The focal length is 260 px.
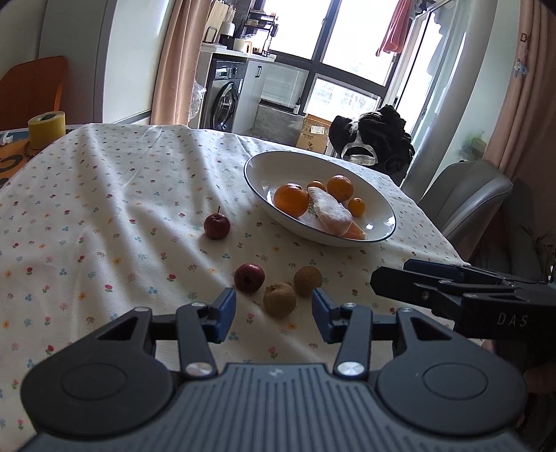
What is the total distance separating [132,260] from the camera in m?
0.196

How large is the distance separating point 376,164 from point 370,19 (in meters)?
1.983

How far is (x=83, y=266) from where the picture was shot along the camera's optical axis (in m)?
0.173

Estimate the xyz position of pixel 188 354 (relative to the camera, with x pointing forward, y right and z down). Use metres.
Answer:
(0.065, -0.025, 0.035)

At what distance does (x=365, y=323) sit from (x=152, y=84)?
4.037 ft

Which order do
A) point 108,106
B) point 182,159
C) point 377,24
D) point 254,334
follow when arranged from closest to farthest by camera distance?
point 254,334
point 182,159
point 108,106
point 377,24

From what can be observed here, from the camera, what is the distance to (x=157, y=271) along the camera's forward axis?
0.199 m

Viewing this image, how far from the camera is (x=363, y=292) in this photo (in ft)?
0.810

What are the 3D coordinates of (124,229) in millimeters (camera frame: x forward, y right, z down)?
(215, -142, -2)

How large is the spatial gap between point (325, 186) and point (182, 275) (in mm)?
263

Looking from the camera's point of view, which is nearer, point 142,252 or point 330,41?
point 142,252

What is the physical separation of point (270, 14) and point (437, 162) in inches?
91.63

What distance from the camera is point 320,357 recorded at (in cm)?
17.7

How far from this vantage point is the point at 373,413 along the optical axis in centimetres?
4.2

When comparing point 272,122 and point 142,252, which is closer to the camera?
point 142,252

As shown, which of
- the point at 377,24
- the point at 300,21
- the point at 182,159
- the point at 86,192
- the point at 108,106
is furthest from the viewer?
the point at 300,21

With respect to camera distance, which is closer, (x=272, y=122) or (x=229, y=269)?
(x=229, y=269)

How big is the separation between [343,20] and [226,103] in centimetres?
161.5

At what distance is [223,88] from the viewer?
1575 mm

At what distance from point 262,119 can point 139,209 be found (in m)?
2.730

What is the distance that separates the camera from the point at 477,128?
0.959m

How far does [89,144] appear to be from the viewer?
31.4 centimetres

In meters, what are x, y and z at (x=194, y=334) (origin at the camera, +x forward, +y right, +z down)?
(0.076, -0.026, 0.033)
